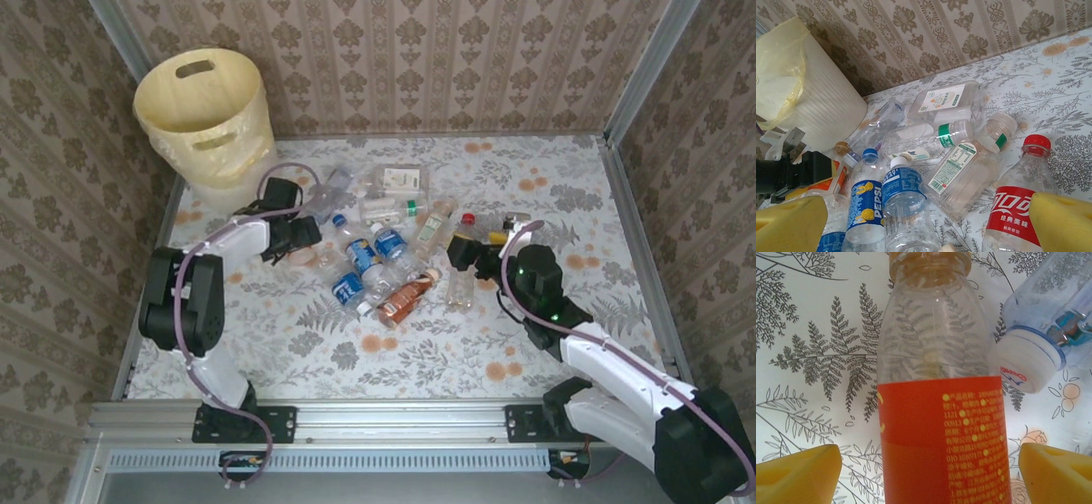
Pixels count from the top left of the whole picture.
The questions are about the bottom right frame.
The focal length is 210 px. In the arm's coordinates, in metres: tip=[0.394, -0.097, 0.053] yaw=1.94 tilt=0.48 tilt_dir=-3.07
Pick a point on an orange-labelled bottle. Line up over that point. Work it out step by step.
Orange-labelled bottle: at (940, 425)
Spot straight below the gripper: (929, 453)
Gap right in the image ≈ -0.001 m
Gap up in the image ≈ 0.017 m
Image right, in the arm's axes = (cos(yaw), sin(yaw)) = (cos(1.94), sin(1.94)) = (-0.361, 0.933)
Image up, in the arm's axes = (-sin(yaw), cos(yaw)) = (-0.933, -0.361)
Move = gap right × image right + gap up × image up = -0.001 × (-0.361, 0.933) + 0.017 × (-0.933, -0.361) = (-0.016, -0.007) m
Goal = tip + move = (0.394, -0.097) + (-0.016, -0.007) = (0.378, -0.104) m
Length of the move = √((-0.016)² + (-0.007)²) = 0.017 m
Lined up before the move (within 0.02 m)? 0.017 < 0.02, so yes
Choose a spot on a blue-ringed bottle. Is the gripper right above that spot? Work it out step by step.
Blue-ringed bottle: at (1042, 341)
Spot straight below the gripper: (929, 453)
Gap right in the image ≈ 0.053 m
Gap up in the image ≈ 0.050 m
Image right, in the arm's axes = (cos(yaw), sin(yaw)) = (cos(1.94), sin(1.94)) = (-0.361, 0.933)
Image up, in the arm's axes = (-sin(yaw), cos(yaw)) = (-0.933, -0.361)
Move = gap right × image right + gap up × image up = 0.053 × (-0.361, 0.933) + 0.050 × (-0.933, -0.361) = (-0.066, 0.031) m
Goal = tip + move = (0.394, -0.097) + (-0.066, 0.031) = (0.328, -0.066) m
Length of the move = √((-0.066)² + 0.031²) = 0.073 m
Lined up (within 0.02 m)? 0.073 ≥ 0.02, so no
